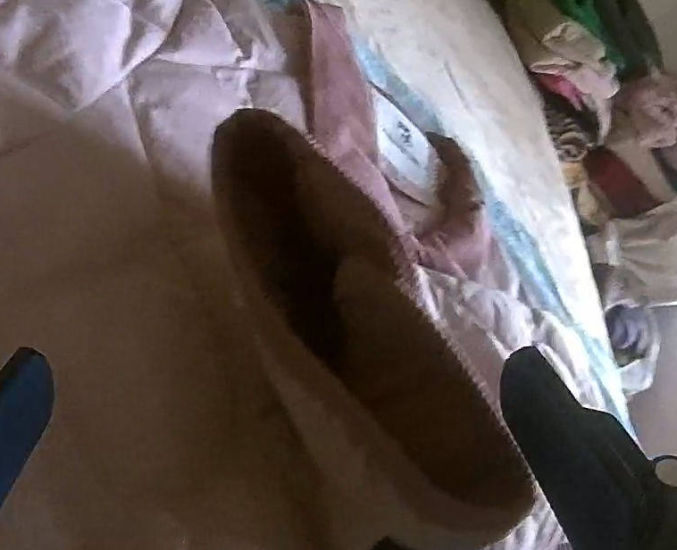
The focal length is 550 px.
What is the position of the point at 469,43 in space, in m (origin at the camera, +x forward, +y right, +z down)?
(0.999, 0.269, -0.447)

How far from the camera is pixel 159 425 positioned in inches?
6.13

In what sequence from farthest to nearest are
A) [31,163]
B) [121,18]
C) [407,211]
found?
[407,211]
[121,18]
[31,163]

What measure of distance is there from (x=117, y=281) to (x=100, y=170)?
3.9 centimetres

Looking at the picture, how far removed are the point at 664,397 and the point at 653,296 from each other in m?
0.38

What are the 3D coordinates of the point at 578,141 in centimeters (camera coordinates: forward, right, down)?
(159.7, 77.1, -39.8)

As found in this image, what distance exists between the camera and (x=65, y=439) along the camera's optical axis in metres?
0.13

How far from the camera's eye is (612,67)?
151.3 cm

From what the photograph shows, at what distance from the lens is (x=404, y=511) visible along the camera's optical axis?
0.11 m

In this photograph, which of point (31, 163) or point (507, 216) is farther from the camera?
point (507, 216)

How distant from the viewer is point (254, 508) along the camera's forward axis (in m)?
0.17

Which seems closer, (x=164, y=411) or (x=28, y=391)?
(x=28, y=391)

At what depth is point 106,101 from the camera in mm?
181

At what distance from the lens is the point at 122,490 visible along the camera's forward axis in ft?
0.44

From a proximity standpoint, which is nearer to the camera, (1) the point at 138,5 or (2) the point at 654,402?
(1) the point at 138,5

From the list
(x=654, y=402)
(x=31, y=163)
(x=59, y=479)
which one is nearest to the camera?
(x=59, y=479)

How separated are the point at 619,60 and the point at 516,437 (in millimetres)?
1818

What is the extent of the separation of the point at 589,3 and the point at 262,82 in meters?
1.64

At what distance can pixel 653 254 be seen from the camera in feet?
5.84

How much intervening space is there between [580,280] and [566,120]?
0.87m

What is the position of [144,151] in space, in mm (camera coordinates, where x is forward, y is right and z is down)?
(191, -72, -45)

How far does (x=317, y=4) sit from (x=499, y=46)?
3.755ft

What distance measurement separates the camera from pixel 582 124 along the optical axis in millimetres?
1584
